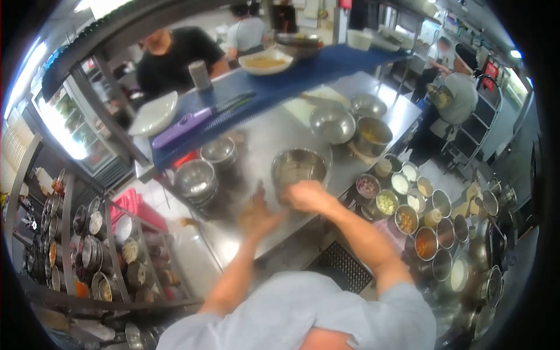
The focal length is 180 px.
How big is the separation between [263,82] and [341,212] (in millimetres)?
394

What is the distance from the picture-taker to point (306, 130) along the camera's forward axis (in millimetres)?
858

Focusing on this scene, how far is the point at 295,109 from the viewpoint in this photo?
33.31 inches

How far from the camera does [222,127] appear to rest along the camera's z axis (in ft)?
1.35

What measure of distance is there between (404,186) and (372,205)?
0.20m

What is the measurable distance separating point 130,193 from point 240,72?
1.24 metres

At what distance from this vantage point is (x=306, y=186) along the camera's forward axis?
40.6cm

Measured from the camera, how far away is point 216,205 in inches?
30.76

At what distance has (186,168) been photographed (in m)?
0.63

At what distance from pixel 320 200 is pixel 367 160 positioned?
1.796 feet

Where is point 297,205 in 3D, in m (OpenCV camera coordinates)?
(0.060, 0.065, 0.409)

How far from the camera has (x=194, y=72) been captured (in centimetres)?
41.4

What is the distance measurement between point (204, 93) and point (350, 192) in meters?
0.72

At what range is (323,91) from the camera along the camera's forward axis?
102.2cm

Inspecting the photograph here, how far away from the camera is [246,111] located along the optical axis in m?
0.43

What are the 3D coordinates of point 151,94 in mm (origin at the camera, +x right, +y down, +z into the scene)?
(-585, -400, 655)

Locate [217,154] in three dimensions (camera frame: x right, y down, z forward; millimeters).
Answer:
(-243, -103, 776)
